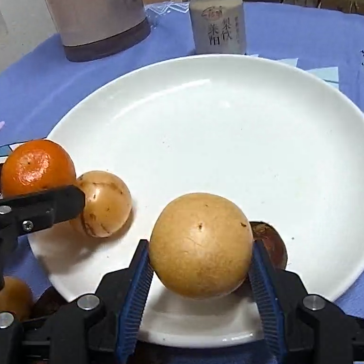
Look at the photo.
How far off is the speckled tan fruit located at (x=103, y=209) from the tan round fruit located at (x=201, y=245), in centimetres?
8.3
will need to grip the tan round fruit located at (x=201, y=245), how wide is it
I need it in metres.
0.039
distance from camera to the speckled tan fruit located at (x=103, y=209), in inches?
6.3
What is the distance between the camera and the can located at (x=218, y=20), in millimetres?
290
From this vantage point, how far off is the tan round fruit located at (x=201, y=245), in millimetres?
100
